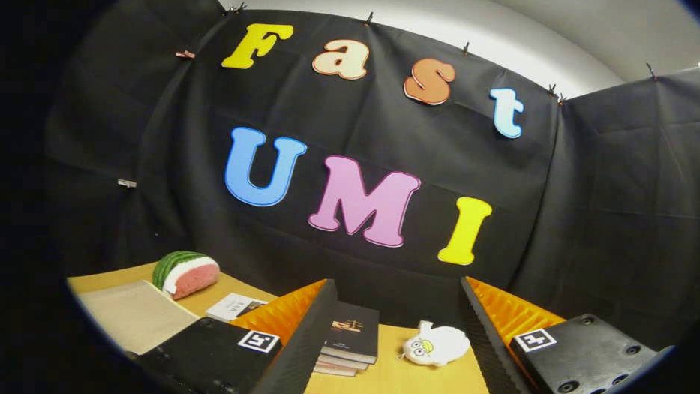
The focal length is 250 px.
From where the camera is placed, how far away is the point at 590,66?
92.0 centimetres

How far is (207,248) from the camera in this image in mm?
880

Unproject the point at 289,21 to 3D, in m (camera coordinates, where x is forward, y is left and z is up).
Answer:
(0.900, 0.368, 0.973)

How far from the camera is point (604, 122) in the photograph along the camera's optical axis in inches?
23.89

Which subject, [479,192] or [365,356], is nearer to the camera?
[365,356]

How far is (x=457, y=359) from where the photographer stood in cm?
51.4

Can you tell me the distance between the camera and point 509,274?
0.861 m

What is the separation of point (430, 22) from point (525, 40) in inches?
26.86

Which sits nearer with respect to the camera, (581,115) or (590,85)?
(581,115)

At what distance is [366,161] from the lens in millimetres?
882

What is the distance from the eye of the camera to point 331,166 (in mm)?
884

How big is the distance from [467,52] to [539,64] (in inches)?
23.15

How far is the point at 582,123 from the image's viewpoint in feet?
2.462

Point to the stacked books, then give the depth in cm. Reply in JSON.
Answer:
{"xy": [350, 344], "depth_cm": 46.4}

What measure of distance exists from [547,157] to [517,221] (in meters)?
0.397

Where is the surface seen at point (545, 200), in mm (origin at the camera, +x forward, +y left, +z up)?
(845, -862, -36)

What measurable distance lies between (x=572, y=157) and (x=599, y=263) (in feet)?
2.032

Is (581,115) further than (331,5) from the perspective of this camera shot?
No

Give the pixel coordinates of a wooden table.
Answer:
[403,389]
